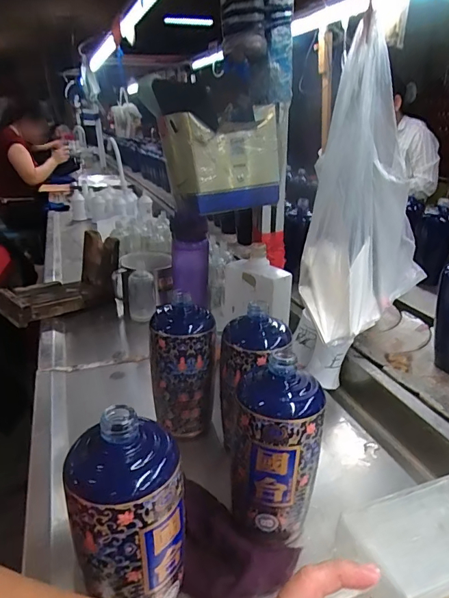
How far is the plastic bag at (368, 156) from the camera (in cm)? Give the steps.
Edge pixels: (361, 18), (405, 293)
True size ≈ 32.4 cm
Apparent size = √((405 - 361)² + (293 - 18)²) = 278 px
Focal length ≈ 430 px
Depth = focal length × true size / apparent size = 430 × 32.4 / 278 = 50.1 cm
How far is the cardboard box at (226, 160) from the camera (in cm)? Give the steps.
Edge pixels: (165, 160), (278, 160)
True size ≈ 16.9 cm
Apparent size = 278 - 165 = 113 px
Depth = focal length × true size / apparent size = 430 × 16.9 / 113 = 64.3 cm
